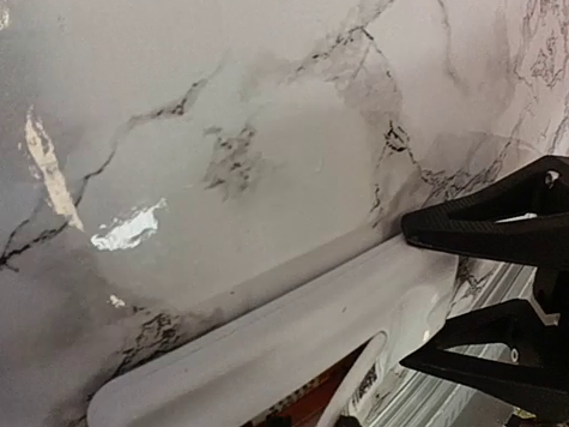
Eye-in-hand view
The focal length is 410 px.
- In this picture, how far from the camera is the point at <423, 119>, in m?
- Approximately 0.132 m
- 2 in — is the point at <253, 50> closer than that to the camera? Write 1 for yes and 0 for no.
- 0
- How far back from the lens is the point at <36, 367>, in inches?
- Approximately 2.6 in
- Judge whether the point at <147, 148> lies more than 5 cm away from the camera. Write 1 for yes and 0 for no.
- 1
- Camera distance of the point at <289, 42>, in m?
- Approximately 0.088 m
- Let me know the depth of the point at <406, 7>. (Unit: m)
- Approximately 0.111 m
